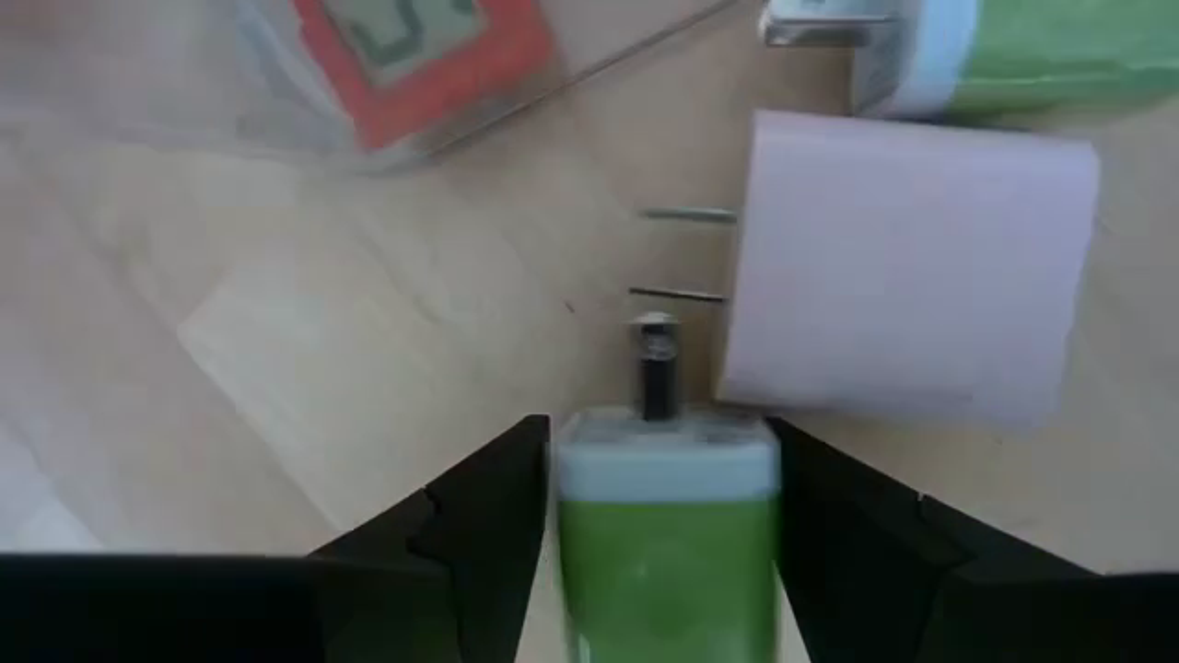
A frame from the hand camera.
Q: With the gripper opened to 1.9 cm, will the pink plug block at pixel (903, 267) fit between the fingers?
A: No.
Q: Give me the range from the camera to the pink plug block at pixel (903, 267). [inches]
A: Somewhere near 3 in.
